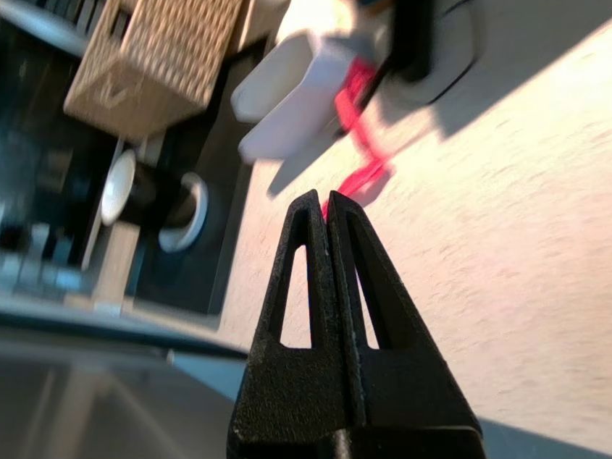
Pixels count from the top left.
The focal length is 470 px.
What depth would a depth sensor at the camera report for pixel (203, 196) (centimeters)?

64.1

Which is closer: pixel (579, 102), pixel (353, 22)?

pixel (579, 102)

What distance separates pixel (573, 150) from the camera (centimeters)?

31.5

